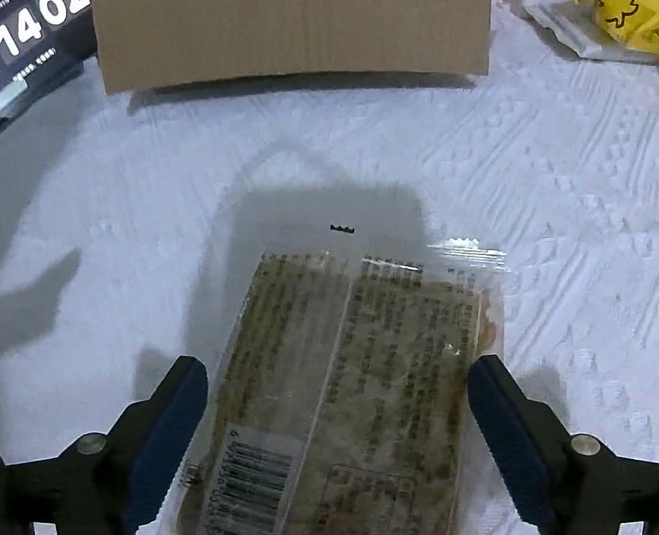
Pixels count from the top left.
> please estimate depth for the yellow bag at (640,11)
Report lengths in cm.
17.5 cm
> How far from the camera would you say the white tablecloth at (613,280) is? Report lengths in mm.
143 mm
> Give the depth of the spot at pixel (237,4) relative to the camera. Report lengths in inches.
8.0 in
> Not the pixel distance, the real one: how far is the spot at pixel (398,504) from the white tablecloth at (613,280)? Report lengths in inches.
4.9 in
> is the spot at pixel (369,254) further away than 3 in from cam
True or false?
true
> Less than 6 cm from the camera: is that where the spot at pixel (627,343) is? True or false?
false
